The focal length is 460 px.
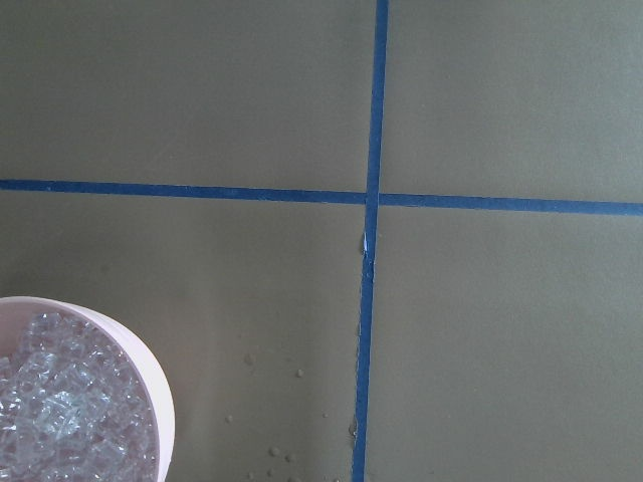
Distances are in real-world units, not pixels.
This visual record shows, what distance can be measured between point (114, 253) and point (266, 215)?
0.141 metres

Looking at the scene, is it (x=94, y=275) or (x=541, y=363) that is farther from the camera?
(x=94, y=275)

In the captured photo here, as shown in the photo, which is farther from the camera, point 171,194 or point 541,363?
point 171,194

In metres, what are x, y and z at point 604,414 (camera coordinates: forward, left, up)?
(0.371, -0.226, -0.140)

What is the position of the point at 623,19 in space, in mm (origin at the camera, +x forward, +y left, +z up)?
(384, -250, 183)

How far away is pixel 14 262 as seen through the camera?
16.53 inches

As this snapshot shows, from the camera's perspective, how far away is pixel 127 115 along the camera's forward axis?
0.417 metres

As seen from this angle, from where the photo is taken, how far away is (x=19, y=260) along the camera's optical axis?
420mm

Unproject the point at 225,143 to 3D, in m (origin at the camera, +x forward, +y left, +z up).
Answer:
(0.408, 0.085, 0.085)

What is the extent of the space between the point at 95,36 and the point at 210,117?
0.441 ft

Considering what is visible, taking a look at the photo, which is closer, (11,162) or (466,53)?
(466,53)

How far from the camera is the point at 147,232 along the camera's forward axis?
1.346 ft

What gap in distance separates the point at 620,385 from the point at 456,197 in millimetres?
199

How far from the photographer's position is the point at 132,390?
1.183 ft

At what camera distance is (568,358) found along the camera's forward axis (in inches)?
14.77

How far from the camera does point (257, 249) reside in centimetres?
40.1

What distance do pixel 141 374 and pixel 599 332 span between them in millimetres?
349

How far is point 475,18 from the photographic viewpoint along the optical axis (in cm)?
39.4

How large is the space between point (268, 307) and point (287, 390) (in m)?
0.071

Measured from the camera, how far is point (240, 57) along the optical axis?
0.411m

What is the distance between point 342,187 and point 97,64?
250mm
